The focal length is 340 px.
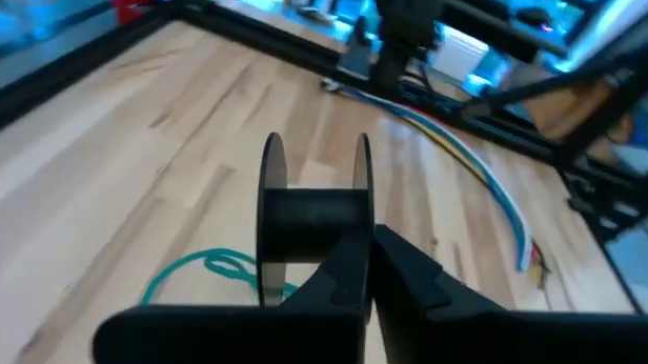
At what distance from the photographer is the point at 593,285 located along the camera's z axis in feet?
1.401

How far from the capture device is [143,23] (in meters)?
0.494

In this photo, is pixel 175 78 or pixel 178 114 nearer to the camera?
pixel 178 114

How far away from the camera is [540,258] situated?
0.428 meters

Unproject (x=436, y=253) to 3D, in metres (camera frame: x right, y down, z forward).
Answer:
(0.126, 0.080, 0.380)

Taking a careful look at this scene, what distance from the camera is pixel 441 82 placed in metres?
0.718

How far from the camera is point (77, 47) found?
15.75 inches

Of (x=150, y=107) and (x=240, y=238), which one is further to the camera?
(x=150, y=107)

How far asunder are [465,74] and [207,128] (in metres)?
3.121

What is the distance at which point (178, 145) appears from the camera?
0.369m

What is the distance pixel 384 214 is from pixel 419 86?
0.327m

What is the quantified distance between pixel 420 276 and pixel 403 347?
0.048 feet

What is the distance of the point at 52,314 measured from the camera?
0.748ft

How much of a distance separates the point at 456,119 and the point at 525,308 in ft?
1.116

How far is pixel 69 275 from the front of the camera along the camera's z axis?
0.247m

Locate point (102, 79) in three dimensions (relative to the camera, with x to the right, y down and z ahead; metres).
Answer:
(-0.261, -0.121, 0.402)

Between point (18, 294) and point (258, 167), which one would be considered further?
point (258, 167)

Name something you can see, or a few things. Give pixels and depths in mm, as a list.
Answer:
- spool (316, 218): 115 mm
